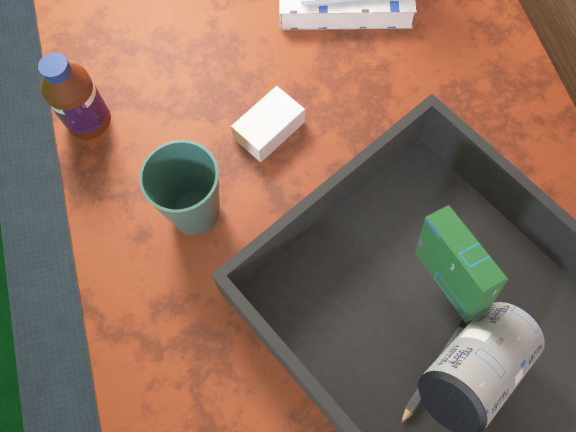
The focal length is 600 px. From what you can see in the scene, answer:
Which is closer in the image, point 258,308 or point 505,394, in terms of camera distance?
point 505,394

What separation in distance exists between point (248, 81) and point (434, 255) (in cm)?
32.3

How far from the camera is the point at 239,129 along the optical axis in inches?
26.46

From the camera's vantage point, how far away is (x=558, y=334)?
0.61 m

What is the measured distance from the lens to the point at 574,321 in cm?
61.3

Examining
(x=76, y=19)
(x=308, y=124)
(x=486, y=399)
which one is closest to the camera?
(x=486, y=399)

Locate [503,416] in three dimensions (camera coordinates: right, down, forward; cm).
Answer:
(21.0, 19.6, 58.2)

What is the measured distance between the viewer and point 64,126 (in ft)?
2.34

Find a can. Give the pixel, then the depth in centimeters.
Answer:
[482, 368], 50.5 centimeters

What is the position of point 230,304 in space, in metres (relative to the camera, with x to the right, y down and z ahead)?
(-0.060, 0.093, 0.623)

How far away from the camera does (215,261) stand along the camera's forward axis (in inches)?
25.50

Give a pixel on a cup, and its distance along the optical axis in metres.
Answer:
(183, 185), 0.658 metres

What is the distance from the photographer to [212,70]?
73.7 centimetres

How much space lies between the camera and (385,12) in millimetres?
726

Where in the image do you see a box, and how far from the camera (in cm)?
(268, 124), 67.4 cm

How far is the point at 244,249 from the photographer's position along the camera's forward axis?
0.57 meters

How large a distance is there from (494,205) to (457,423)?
25.3 centimetres

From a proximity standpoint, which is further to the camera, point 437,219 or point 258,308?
point 258,308

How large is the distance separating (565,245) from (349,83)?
306mm

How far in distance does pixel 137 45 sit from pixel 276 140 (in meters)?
0.23

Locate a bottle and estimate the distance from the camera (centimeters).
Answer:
(73, 96), 63.2 centimeters
